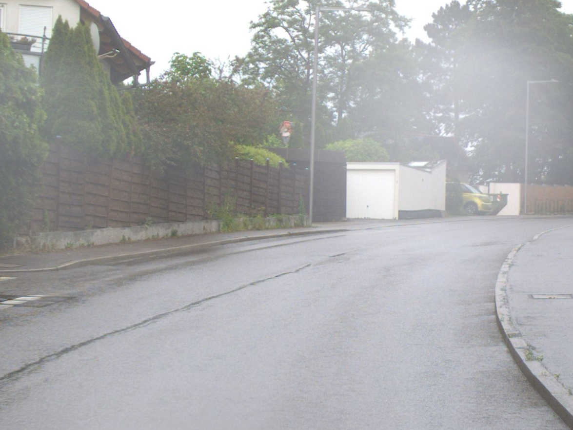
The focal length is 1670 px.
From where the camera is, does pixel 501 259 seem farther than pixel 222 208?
No

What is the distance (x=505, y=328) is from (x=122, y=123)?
19.0m

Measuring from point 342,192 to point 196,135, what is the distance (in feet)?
89.1

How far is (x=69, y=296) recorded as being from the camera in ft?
73.9

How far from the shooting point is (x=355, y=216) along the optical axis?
70068 millimetres

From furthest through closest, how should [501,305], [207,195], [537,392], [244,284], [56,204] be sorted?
[207,195] → [56,204] → [244,284] → [501,305] → [537,392]

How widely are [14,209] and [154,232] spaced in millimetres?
9838

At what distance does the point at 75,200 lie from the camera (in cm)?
3461

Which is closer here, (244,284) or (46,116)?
(244,284)

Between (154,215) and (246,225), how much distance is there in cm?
868

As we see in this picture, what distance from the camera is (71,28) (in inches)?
1616

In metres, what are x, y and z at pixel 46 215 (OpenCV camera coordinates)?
(-4.68, 0.00, 32.59)

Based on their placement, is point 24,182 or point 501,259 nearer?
point 24,182

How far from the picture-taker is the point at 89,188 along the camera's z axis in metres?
35.8

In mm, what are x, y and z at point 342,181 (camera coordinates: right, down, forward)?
(2330, -1389, 70073)

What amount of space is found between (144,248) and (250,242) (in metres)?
7.00

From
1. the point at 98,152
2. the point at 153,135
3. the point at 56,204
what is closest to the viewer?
the point at 56,204

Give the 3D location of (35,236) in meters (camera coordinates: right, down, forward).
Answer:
(-4.83, 0.42, 32.13)

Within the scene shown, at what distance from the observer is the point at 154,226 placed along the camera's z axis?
40397 millimetres

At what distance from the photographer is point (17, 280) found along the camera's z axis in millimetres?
25965

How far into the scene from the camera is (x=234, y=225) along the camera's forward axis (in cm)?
4890

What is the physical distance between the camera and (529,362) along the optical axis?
15021 mm

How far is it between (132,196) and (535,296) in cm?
1805
